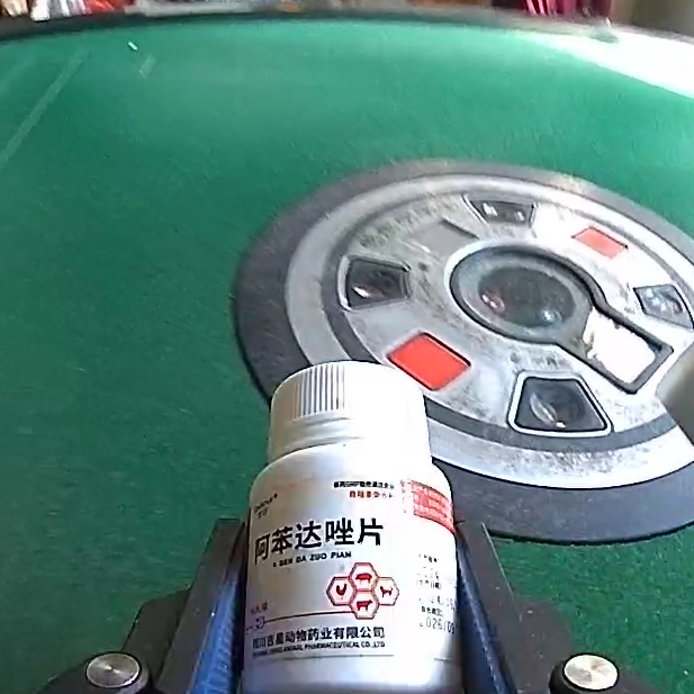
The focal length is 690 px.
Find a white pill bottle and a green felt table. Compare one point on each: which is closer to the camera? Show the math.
White pill bottle: pixel (352, 557), depth ≈ 9.5 cm
Green felt table: pixel (18, 343), depth ≈ 24.4 cm
Comparison: 9.5 < 24.4
Closer to the camera: white pill bottle
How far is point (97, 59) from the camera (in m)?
0.473
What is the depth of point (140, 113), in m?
0.395
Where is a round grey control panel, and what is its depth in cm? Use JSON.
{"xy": [524, 332], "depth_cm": 26.0}
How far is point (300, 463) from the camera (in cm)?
10.6
